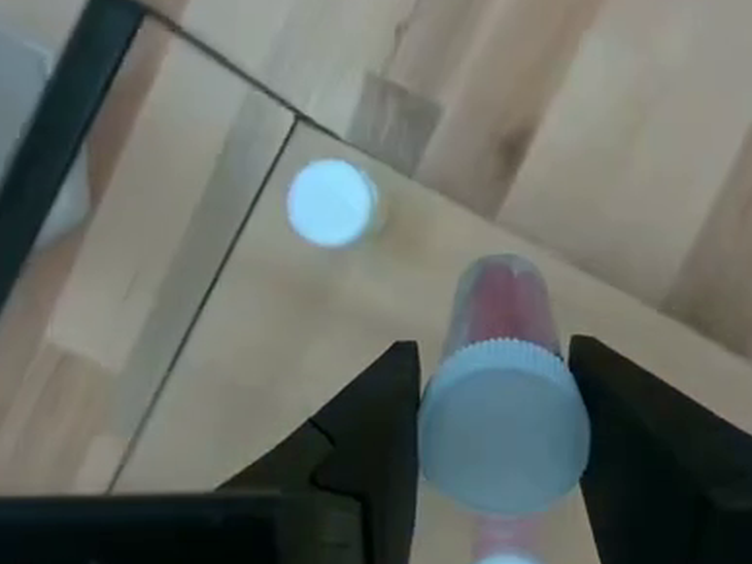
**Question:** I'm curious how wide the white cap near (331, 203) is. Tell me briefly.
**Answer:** The real width of the white cap near (331, 203) is roughly 2.7 cm.

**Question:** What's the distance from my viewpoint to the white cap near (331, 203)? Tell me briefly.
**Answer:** In camera coordinates, the white cap near (331, 203) has a depth of 19.1 cm.

